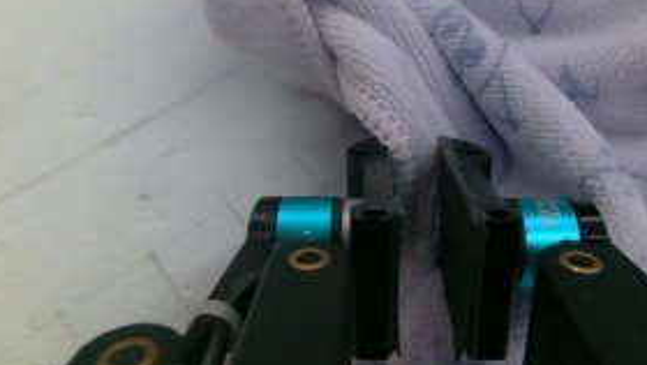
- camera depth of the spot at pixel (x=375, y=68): 9 centimeters
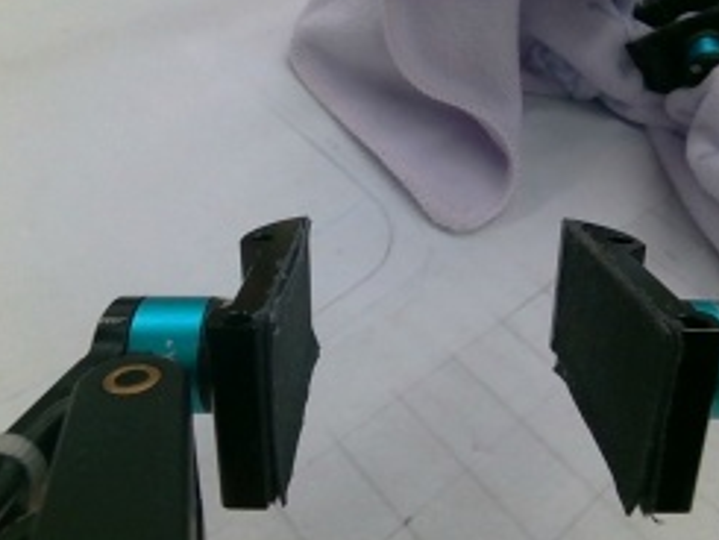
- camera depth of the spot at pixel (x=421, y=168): 22 centimeters
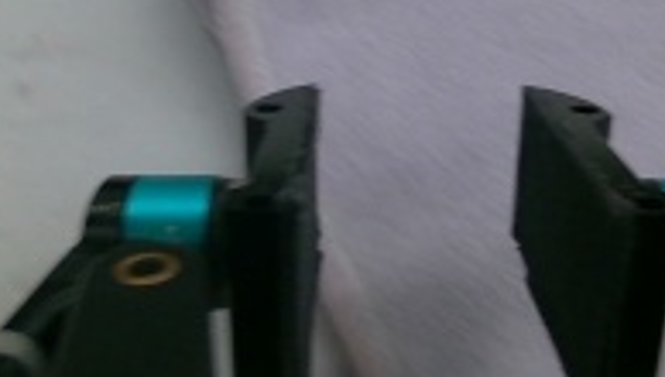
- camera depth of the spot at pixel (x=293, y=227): 7 centimeters
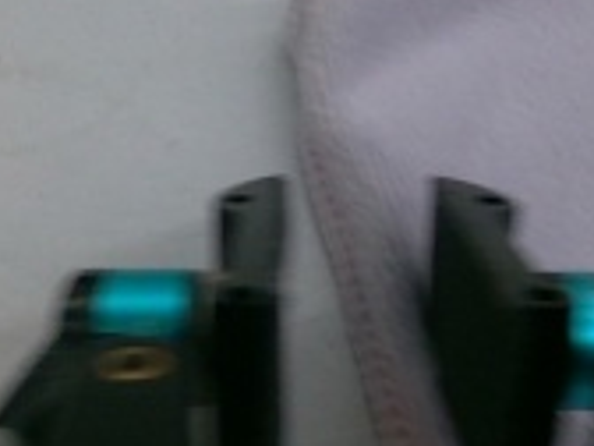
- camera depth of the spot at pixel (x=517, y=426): 8 centimeters
